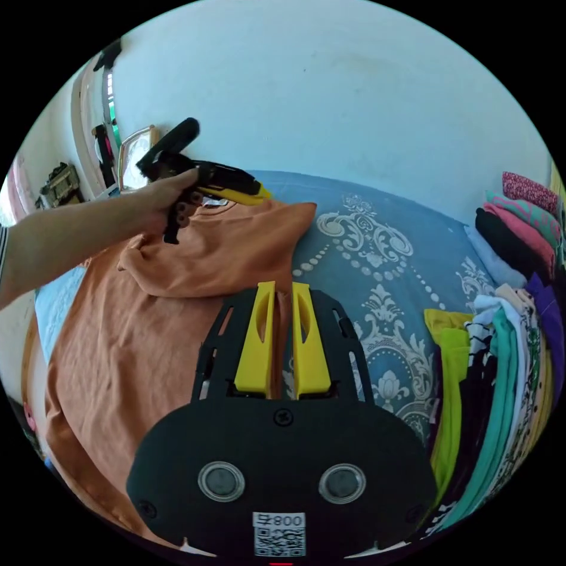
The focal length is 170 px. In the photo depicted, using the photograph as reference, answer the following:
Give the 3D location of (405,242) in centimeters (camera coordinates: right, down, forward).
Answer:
(36.1, -12.3, 41.0)

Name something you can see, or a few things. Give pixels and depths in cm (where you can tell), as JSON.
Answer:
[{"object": "framed clock", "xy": [133, 156]}, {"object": "orange long-sleeve", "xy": [133, 331]}, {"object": "blue patterned bedspread", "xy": [365, 249], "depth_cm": 38.4}]

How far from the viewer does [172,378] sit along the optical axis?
203mm

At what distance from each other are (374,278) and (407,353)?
0.166 m

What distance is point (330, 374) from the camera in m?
0.062

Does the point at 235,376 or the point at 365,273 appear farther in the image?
the point at 365,273

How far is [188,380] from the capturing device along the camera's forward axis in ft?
0.673

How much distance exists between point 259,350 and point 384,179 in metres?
0.875

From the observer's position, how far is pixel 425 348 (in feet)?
0.746

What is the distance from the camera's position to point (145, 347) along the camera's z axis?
228mm

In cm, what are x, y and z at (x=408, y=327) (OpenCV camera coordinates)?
(23.8, 8.1, 25.6)

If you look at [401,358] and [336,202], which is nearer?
[401,358]

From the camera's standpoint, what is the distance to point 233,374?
0.201ft

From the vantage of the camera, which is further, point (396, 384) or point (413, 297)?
point (413, 297)

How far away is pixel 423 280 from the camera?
32.6 cm

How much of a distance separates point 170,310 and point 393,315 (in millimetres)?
425

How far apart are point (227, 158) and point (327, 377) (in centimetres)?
100.8

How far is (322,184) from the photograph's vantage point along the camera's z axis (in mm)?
618
